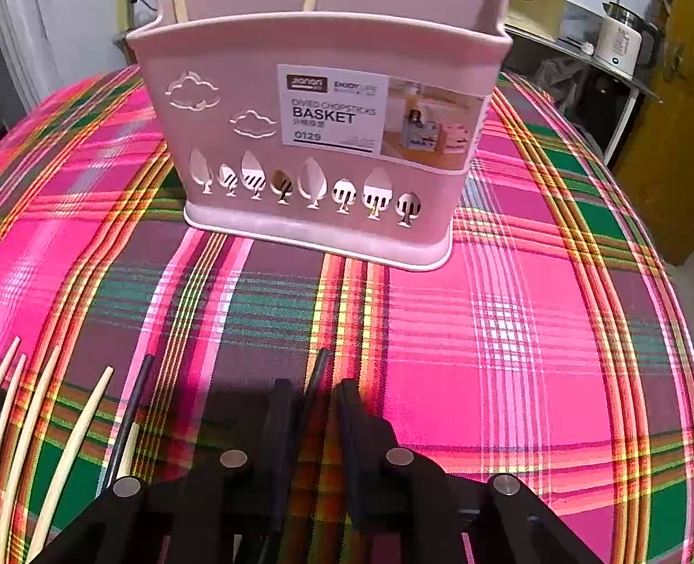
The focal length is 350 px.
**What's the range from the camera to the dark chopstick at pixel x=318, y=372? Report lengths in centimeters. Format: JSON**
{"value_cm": 13.0}

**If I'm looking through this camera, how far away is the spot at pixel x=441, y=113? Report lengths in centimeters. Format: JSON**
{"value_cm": 10.4}

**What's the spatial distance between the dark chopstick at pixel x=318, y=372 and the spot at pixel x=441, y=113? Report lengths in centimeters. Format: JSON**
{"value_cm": 10.4}

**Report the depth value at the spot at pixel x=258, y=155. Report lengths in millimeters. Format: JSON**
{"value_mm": 137}

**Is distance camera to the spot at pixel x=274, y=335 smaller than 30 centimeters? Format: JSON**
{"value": true}

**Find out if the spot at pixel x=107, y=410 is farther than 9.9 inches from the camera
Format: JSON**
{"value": false}

